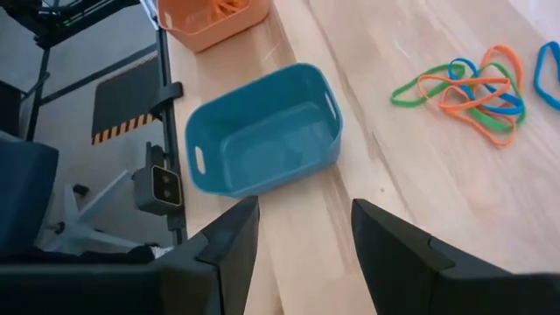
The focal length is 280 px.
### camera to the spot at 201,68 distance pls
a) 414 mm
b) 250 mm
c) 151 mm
a

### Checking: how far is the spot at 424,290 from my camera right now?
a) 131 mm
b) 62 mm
b

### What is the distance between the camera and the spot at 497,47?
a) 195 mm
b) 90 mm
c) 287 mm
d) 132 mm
c

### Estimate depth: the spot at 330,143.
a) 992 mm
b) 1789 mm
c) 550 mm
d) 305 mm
d

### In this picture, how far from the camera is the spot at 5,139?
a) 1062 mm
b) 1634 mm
a

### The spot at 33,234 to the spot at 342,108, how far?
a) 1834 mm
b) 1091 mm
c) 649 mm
b

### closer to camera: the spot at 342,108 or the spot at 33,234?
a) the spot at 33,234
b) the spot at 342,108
b

